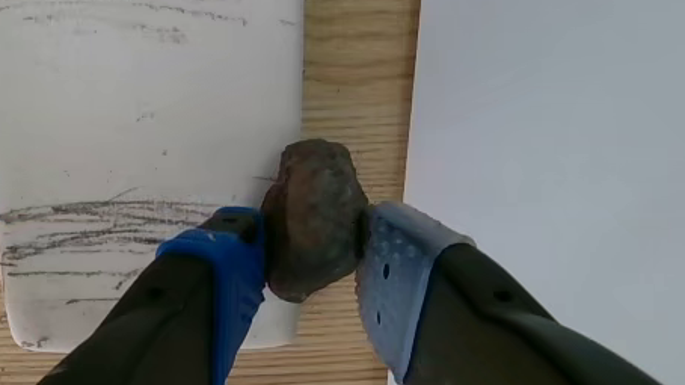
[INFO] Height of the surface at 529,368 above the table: 1.8 inches
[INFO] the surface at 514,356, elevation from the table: 1.7 inches
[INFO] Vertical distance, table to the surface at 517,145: 0.0 inches
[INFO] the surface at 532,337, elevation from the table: 1.7 inches
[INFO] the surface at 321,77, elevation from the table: 0.0 inches
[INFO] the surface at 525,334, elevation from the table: 1.6 inches
